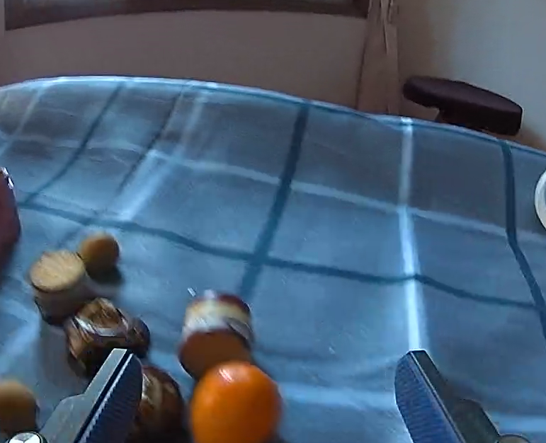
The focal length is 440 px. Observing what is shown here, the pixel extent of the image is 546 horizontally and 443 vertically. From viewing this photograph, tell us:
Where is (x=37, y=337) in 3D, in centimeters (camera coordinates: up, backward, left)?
(-6.2, -20.6, 12.8)

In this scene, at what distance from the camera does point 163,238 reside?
11.70 inches

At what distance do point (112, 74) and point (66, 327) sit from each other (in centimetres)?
130.0

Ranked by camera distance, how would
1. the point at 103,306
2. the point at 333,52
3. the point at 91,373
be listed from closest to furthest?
1. the point at 91,373
2. the point at 103,306
3. the point at 333,52

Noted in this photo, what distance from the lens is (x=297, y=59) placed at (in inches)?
76.30

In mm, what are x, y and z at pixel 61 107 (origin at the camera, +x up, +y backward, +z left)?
(130, -437, 237)

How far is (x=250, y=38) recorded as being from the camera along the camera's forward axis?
1.68 m

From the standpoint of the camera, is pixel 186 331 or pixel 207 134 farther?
pixel 207 134

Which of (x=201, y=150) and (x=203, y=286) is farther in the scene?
(x=201, y=150)

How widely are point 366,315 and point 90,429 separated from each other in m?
0.20

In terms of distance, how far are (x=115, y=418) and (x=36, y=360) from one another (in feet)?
0.45

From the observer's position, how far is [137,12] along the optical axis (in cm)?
126.1

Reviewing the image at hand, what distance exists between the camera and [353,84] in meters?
2.36

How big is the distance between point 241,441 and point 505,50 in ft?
8.08

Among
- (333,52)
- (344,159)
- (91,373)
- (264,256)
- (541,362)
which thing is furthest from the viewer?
(333,52)

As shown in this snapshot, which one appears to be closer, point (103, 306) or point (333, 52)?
point (103, 306)

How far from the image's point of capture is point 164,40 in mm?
1390

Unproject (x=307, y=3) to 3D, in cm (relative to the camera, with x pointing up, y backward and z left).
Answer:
(101.3, -183.8, -16.3)

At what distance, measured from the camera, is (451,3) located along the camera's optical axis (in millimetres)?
2099

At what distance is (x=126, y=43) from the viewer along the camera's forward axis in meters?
1.28

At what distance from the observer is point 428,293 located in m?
0.26

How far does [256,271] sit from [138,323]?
0.10 metres

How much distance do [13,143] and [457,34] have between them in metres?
2.39
